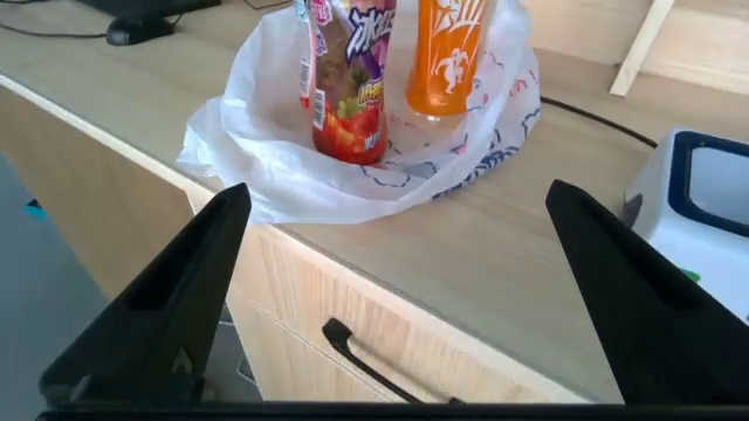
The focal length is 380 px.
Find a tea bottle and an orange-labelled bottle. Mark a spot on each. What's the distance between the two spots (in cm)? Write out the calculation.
Tea bottle: pixel (350, 81), depth ≈ 27.8 cm
Orange-labelled bottle: pixel (451, 59), depth ≈ 35.0 cm
Offset in the image plane ≈ 9.9 cm
Depth offset = 35.0 − 27.8 = 7.2 cm
Straight-line distance = √(offset in the image plane² + depth offset²) = √(9.9² + 7.2²) = 12.2 cm
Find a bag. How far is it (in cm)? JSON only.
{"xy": [281, 152], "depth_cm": 26.4}
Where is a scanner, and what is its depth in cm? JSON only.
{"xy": [702, 186], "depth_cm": 23.8}
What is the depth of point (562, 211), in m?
0.116
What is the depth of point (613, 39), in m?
0.527
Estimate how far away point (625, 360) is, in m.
0.086
